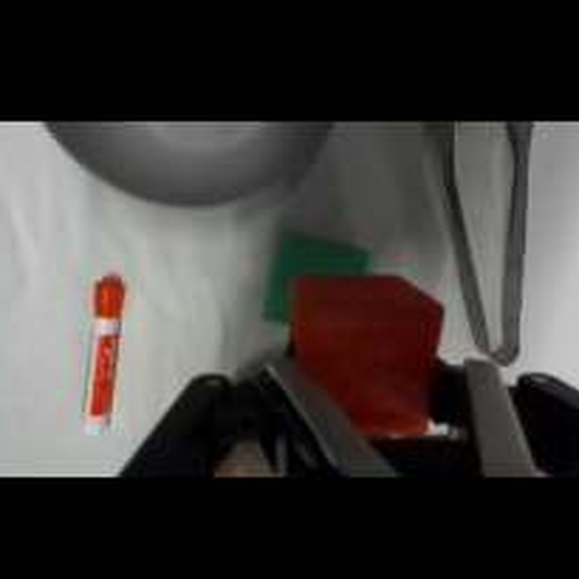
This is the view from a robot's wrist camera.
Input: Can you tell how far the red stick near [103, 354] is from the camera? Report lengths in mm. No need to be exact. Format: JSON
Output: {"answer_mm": 253}
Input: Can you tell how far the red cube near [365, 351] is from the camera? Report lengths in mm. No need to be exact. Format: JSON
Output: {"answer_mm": 123}
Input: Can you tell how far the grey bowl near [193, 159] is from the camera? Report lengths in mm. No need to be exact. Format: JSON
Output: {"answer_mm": 239}
